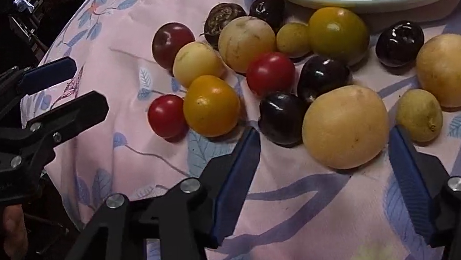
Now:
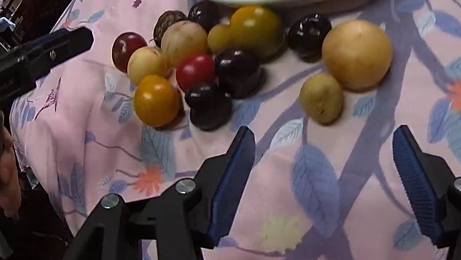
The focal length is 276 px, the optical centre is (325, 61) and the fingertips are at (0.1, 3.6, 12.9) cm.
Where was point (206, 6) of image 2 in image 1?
[275, 2]
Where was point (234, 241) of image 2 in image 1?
out of view
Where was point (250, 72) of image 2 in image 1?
[340, 82]
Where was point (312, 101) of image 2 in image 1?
[422, 118]
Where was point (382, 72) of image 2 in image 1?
out of view
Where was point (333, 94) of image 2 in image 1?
[437, 111]
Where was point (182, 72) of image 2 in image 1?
[254, 75]
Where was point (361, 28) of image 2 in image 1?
out of view
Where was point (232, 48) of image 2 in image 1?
[311, 53]
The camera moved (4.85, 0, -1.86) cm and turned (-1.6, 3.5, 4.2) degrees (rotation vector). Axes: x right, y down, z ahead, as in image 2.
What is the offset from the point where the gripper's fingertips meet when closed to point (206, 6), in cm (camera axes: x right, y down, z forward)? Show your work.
In image 1: (275, 2)
Lens distortion: too large to triangulate
Depth by eye: about 22.8 cm
Right of the camera: about -10.6 cm
Down from the camera: about -4.9 cm
From the fingertips = (right, down, depth) - fingertips = (-10.6, -4.9, 22.8) - (0.1, 3.6, 12.9) = (-10.7, -8.5, 9.9) cm
Between the fingers? no
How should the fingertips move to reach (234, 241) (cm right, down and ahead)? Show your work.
In image 1: out of view, so can't triangulate
Depth by eye: about 12.4 cm
Right of the camera: about -5.1 cm
Down from the camera: about 10.0 cm
From the fingertips = (right, down, depth) - fingertips = (-5.1, 10.0, 12.4) - (0.1, 3.6, 12.9) = (-5.2, 6.4, -0.5) cm
Between the fingers? no
